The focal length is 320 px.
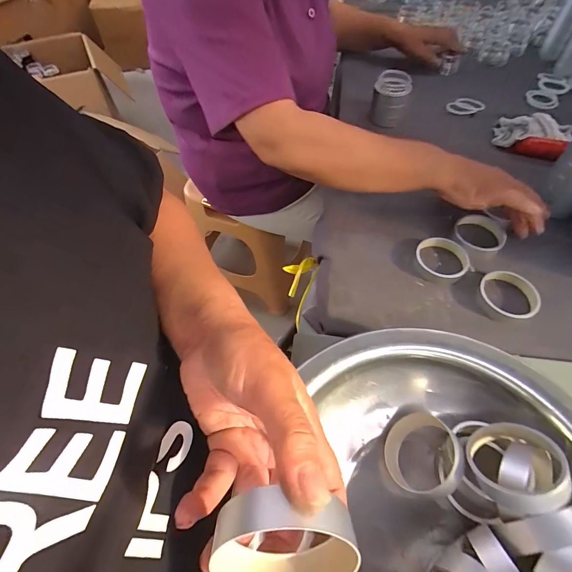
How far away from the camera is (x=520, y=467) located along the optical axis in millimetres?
243

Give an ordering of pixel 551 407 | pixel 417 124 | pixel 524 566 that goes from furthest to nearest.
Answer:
pixel 417 124
pixel 551 407
pixel 524 566

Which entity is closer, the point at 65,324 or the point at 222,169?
the point at 65,324

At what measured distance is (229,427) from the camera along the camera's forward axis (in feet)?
0.687

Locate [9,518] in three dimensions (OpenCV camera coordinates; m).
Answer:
(-0.145, 0.122, 0.166)

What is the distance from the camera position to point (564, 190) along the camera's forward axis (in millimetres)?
414

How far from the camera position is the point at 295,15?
549 millimetres

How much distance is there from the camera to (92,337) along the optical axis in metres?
0.195

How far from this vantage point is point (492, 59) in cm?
62.3

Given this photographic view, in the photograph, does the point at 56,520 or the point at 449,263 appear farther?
the point at 449,263

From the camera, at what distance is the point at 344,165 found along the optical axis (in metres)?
0.409

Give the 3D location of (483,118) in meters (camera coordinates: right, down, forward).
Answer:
(0.355, -0.301, 0.566)

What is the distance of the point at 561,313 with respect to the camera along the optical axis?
0.360 meters

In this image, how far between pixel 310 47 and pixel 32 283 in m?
0.661

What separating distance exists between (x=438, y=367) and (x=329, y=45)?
0.617 m

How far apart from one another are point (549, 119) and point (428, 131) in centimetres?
17.6

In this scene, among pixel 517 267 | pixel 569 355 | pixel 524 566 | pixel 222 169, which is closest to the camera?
pixel 524 566

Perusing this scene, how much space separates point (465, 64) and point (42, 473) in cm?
87.2

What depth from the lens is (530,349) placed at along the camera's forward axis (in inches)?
13.75

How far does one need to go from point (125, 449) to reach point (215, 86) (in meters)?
0.445

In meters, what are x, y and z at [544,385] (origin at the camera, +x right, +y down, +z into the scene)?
(0.220, 0.085, 0.268)

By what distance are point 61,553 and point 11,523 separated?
0.031 metres
